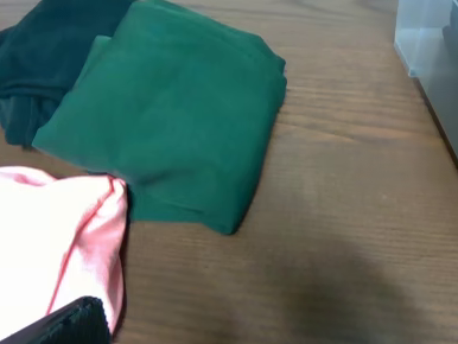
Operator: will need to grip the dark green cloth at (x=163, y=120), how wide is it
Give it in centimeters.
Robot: 12.6 cm
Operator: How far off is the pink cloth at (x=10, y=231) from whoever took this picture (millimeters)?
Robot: 201 mm
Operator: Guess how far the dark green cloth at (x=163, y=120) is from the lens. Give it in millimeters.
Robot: 238 mm
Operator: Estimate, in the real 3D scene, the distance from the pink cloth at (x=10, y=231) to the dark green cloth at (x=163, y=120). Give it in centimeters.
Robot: 10.2 cm
